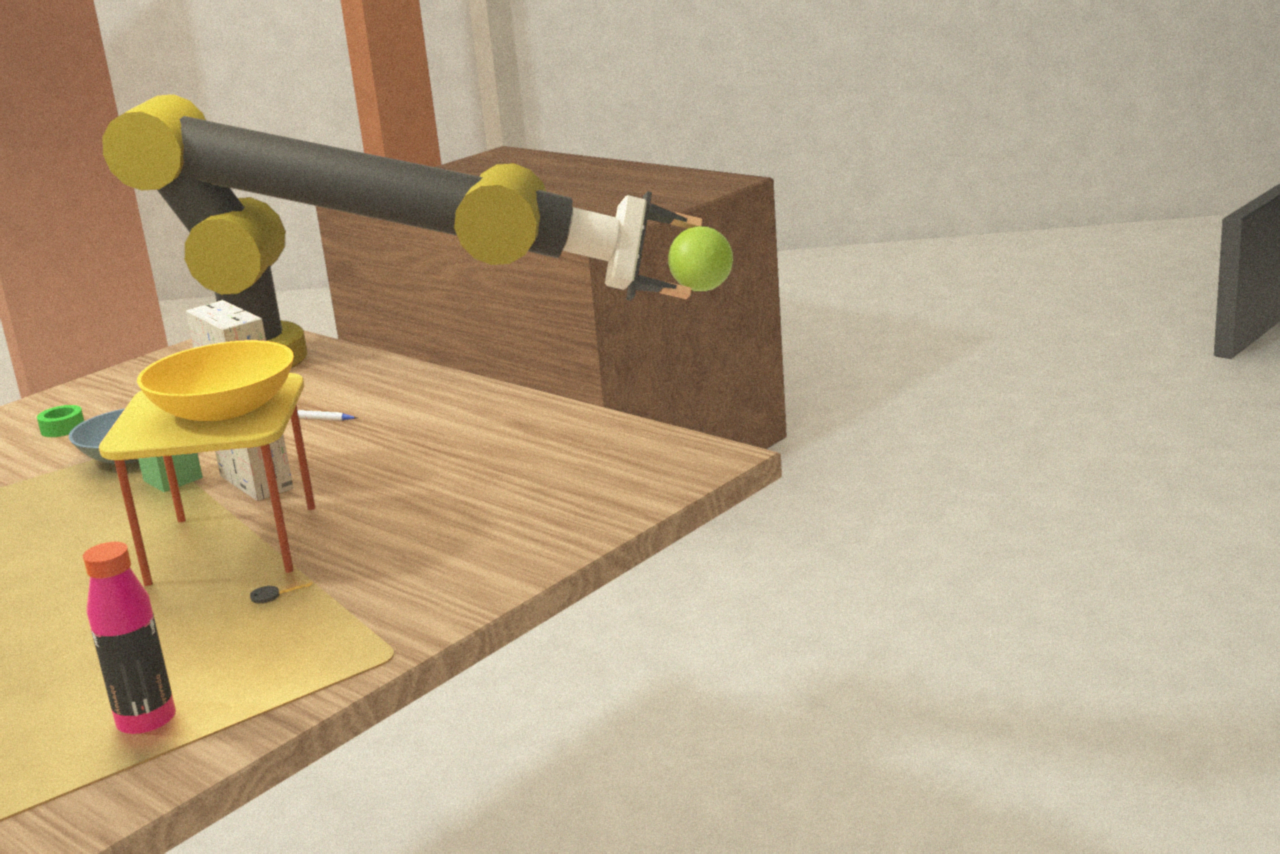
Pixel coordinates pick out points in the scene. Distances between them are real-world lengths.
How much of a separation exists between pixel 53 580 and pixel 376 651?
349 mm

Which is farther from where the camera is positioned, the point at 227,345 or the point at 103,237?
the point at 103,237

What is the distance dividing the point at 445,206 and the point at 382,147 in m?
2.346

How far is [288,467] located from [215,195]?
1.383 feet

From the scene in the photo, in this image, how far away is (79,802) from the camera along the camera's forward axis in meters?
1.030

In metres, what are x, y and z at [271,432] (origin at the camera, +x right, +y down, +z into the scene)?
(-0.302, 0.005, 1.260)

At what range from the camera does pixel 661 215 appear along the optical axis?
1720 mm

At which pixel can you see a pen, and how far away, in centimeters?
[324, 415], 163.4 centimeters

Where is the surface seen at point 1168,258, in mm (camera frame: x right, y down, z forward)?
(1488, -474, 4325)

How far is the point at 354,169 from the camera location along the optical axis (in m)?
1.672

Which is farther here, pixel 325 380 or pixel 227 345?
pixel 325 380

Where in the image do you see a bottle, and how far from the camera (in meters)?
[127,641], 1.071 meters

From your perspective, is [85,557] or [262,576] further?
[262,576]

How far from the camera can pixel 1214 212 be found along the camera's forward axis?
4667 mm

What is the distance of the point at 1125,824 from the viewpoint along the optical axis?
208.6cm

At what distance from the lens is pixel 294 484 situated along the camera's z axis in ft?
4.884

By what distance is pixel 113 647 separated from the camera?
1.071 meters

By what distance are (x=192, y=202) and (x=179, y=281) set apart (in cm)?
317.6

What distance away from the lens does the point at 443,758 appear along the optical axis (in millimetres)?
2366
